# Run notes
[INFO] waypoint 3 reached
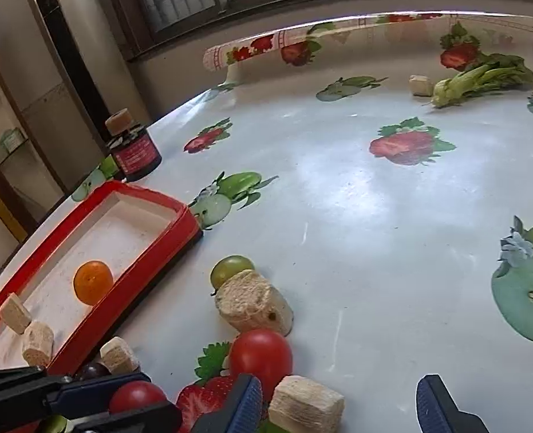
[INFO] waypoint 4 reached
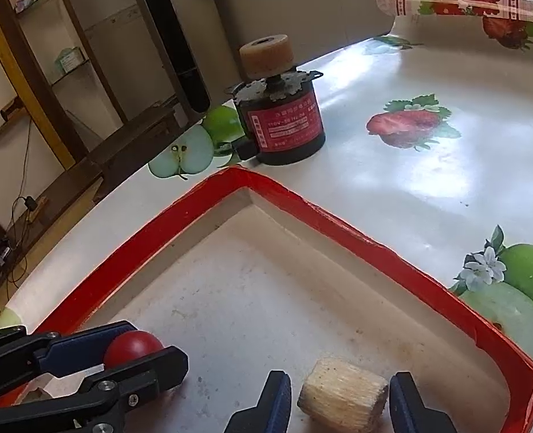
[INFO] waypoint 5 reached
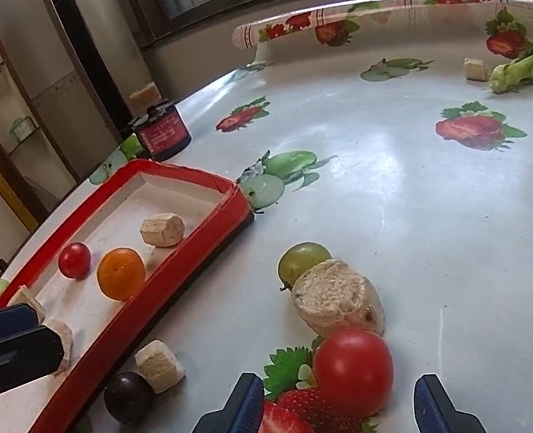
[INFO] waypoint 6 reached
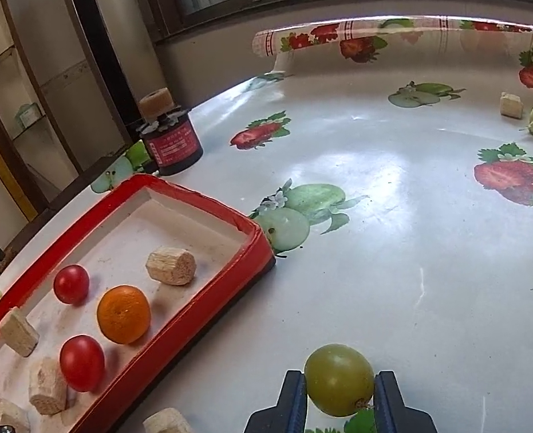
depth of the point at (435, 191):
22.7 cm
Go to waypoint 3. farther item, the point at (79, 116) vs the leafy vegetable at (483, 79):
The point at (79, 116)
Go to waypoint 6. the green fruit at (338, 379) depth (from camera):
10.8 cm
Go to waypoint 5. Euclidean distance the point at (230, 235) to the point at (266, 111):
22.2 cm
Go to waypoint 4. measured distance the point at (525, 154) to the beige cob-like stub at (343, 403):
21.1 cm
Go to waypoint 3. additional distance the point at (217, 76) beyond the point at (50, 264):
136.8 cm
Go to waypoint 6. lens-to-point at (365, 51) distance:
48.3 cm
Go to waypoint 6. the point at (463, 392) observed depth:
11.8 cm
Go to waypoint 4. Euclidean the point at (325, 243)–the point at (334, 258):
0.9 cm
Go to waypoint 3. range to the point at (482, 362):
12.8 cm
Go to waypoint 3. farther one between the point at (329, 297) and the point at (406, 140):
The point at (406, 140)
